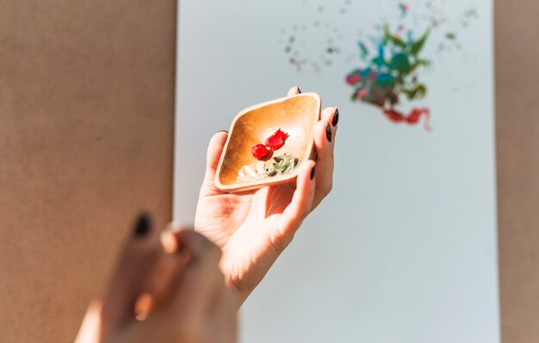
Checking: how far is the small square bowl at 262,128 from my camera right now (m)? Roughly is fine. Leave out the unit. 0.58
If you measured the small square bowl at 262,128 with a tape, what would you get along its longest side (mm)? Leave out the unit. 105
